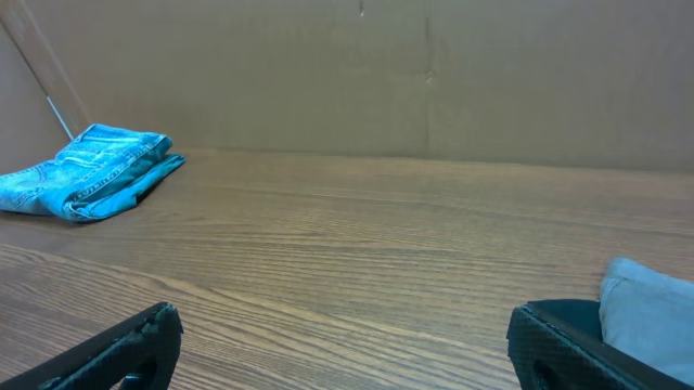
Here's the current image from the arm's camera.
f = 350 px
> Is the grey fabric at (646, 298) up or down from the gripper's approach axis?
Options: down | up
down
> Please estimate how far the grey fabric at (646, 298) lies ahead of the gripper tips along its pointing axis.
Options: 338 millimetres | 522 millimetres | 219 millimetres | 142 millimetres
142 millimetres
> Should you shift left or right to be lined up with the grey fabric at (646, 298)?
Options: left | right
right
